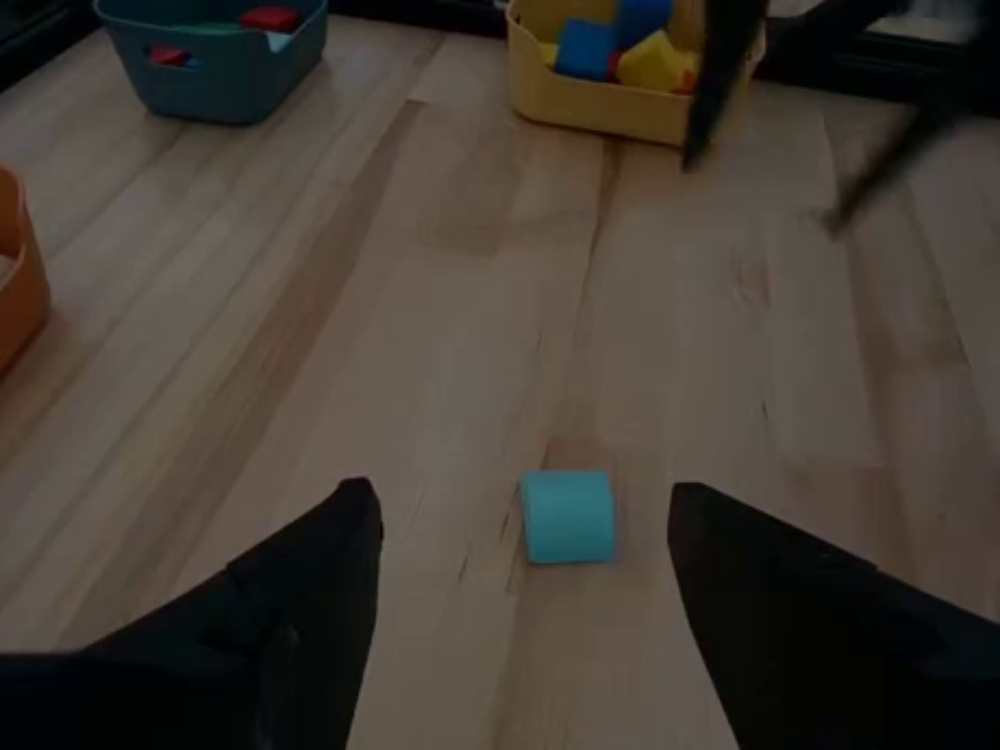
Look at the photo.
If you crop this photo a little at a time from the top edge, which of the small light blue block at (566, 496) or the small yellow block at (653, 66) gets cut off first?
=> the small yellow block
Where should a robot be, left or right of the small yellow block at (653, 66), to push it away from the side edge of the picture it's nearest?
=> right
